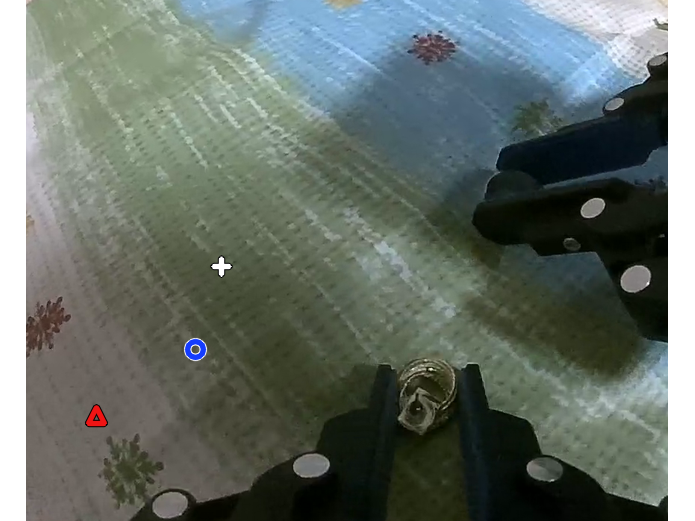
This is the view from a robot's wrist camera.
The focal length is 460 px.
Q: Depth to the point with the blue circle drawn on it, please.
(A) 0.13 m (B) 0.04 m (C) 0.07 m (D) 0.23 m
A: A
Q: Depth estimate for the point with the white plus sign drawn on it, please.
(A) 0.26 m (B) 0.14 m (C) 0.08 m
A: B
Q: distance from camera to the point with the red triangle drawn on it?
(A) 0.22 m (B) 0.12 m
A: B
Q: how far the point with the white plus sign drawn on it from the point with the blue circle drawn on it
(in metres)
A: 0.03 m.
